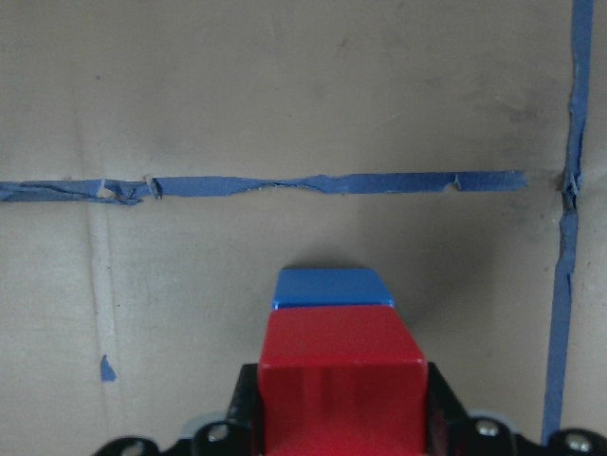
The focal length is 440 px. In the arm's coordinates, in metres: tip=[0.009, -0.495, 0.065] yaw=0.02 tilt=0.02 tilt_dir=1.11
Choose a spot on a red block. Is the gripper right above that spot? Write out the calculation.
Red block: at (342, 379)
Going straight down, the gripper lands at: (337, 387)
Error right in the image ~ -0.001 m
Error up in the image ~ 0.016 m
Image right, in the arm's axes = (cos(yaw), sin(yaw)) = (cos(0.02), sin(0.02)) = (1.000, 0.020)
Image up, in the arm's axes = (-sin(yaw), cos(yaw)) = (-0.020, 1.000)
Move = error right * image right + error up * image up = -0.001 * (1.000, 0.020) + 0.016 * (-0.020, 1.000) = (-0.001, 0.016) m
New position = tip + move = (0.009, -0.495) + (-0.001, 0.016) = (0.008, -0.479) m
Length of the move = sqrt((-0.001)**2 + 0.016**2) = 0.016 m
Lined up (within 0.02 m)? 0.016 < 0.02, so yes
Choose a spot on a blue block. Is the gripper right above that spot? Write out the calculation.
Blue block: at (300, 287)
Going straight down, the gripper lands at: (337, 387)
Error right in the image ~ -0.013 m
Error up in the image ~ 0.027 m
Image right, in the arm's axes = (cos(yaw), sin(yaw)) = (cos(0.02), sin(0.02)) = (1.000, 0.020)
Image up, in the arm's axes = (-sin(yaw), cos(yaw)) = (-0.020, 1.000)
Move = error right * image right + error up * image up = -0.013 * (1.000, 0.020) + 0.027 * (-0.020, 1.000) = (-0.014, 0.027) m
New position = tip + move = (0.009, -0.495) + (-0.014, 0.027) = (-0.005, -0.468) m
Length of the move = sqrt((-0.014)**2 + 0.027**2) = 0.030 m
Lined up (within 0.02 m)? 0.030 >= 0.02, so no
